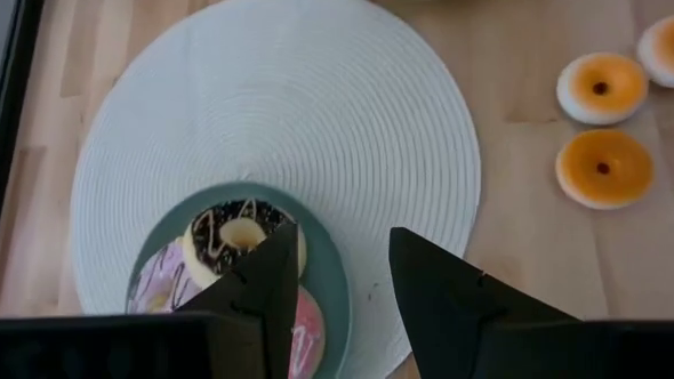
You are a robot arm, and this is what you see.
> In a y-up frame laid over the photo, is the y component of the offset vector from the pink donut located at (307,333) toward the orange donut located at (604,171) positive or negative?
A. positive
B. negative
A
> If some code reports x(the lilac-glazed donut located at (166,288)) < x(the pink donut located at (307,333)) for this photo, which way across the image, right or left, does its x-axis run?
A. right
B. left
A
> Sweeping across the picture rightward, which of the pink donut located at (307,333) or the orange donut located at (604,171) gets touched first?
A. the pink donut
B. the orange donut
A
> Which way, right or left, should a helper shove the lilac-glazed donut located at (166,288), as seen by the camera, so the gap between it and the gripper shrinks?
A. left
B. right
B
